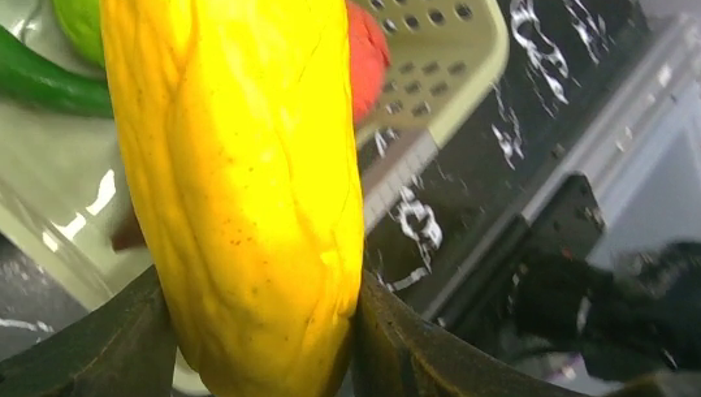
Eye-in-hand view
- measured depth of the surface at (151, 191) (millimetres): 99
- Distance (the surface at (526, 260), the surface at (302, 43)) (millimetres): 371
- extra depth of the surface at (526, 260) over the surface at (302, 43) (millimetres): 338
- deeper of the surface at (683, 93) and the surface at (18, 151): surface at (683, 93)
